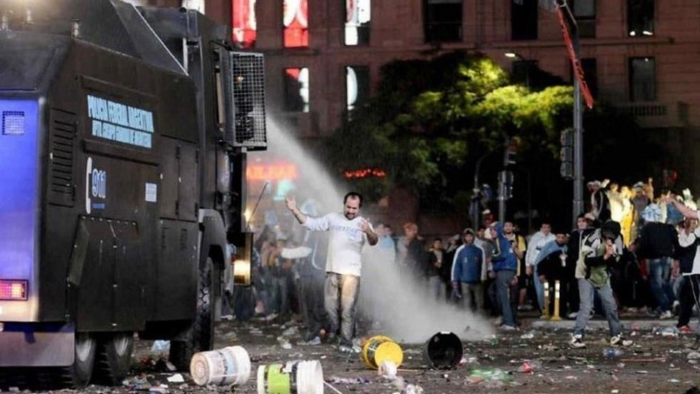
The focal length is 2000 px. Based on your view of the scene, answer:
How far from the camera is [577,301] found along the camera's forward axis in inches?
1330

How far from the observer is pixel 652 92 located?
72938mm

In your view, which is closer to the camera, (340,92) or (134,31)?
(134,31)

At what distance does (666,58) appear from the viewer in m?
72.9

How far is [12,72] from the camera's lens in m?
14.9

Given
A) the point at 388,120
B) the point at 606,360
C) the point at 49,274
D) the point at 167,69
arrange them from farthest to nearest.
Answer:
the point at 388,120 → the point at 606,360 → the point at 167,69 → the point at 49,274

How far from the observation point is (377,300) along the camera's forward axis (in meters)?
32.3

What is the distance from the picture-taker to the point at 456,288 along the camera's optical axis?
105ft

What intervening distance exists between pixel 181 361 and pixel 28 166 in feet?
14.8

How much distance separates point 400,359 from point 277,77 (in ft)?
184

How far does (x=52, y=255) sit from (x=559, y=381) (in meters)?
5.11

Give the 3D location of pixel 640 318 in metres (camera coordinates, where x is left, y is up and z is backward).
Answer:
(-4.67, -1.95, -32.12)

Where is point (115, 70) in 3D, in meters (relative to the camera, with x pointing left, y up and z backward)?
(1.86, 1.01, -15.88)

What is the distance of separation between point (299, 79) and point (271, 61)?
128 cm

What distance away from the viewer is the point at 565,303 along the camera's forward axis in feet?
109

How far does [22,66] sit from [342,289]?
8725 millimetres

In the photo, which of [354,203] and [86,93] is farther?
[354,203]

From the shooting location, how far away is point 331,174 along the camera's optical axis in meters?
69.5

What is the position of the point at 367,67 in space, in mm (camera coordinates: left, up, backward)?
(-638, 4851, -74625)

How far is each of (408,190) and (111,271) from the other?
54.1 meters

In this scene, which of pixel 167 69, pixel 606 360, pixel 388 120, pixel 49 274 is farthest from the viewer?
pixel 388 120

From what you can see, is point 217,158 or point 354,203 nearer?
point 217,158

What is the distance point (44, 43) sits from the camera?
15.0 metres
